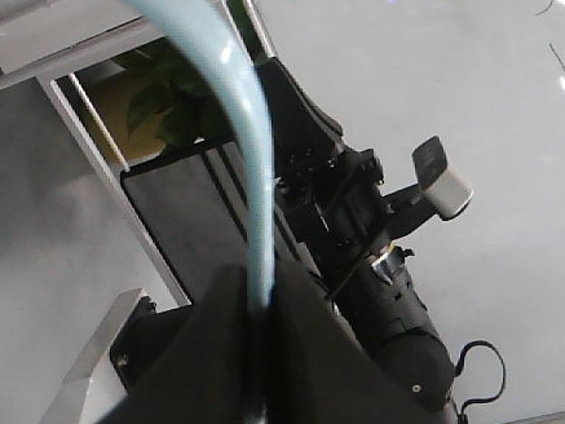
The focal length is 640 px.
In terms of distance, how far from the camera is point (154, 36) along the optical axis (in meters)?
1.054

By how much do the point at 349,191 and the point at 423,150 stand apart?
69 mm

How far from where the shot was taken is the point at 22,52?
1.433 metres

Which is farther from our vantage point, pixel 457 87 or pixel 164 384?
pixel 457 87

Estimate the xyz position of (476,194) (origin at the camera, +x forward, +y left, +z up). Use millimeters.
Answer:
(1185, -355, 33)

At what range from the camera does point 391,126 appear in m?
1.125

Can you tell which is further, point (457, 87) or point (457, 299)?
point (457, 299)

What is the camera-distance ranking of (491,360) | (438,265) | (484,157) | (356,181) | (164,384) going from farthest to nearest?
(491,360), (438,265), (484,157), (356,181), (164,384)

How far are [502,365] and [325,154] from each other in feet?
3.700

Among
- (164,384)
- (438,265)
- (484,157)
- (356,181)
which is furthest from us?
(438,265)

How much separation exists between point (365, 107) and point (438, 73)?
0.448ft

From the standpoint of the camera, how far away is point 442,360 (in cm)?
47.3

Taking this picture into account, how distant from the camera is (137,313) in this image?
0.626 meters

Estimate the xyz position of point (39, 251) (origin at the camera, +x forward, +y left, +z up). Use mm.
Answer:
(1639, 626, -101)

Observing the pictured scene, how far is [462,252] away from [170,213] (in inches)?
22.55

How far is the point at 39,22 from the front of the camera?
1391mm

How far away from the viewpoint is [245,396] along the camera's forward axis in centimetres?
10.0

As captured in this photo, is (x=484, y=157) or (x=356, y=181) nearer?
(x=356, y=181)

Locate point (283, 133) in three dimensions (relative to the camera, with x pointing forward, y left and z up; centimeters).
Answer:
(43.0, -0.1, 5.3)

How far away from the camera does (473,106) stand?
3.580 ft

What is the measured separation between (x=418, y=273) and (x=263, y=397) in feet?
3.938

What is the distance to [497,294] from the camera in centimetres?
130.7

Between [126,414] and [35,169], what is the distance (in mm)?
1762
